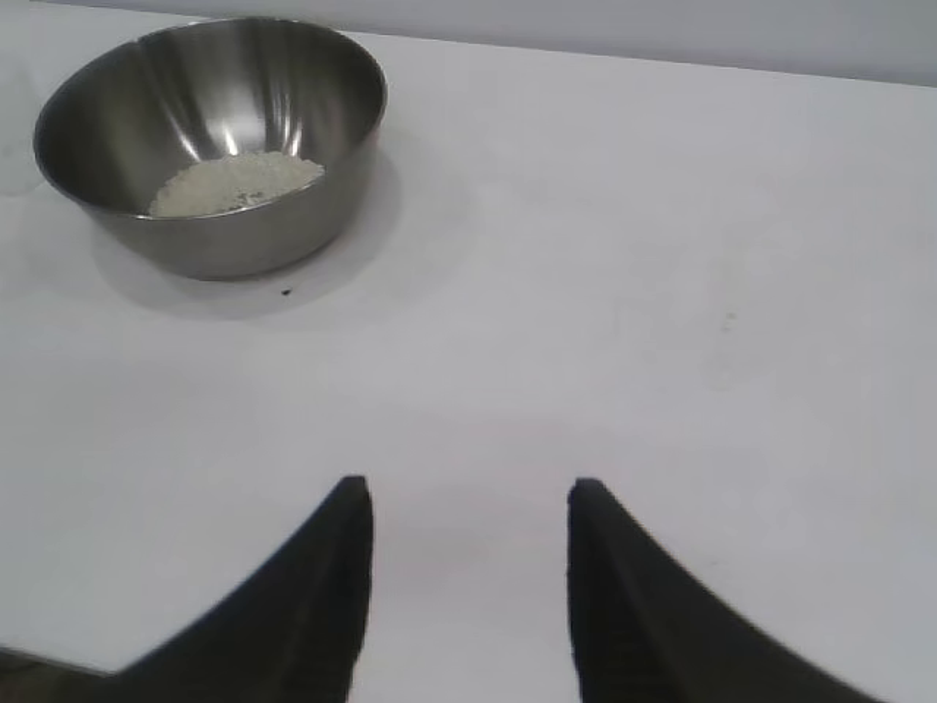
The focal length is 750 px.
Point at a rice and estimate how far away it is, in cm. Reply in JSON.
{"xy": [239, 182], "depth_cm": 50.2}
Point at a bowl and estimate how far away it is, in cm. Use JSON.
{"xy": [183, 95], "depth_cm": 50.6}
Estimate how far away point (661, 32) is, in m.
0.664
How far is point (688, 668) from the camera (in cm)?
7.2
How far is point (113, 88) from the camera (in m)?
0.474
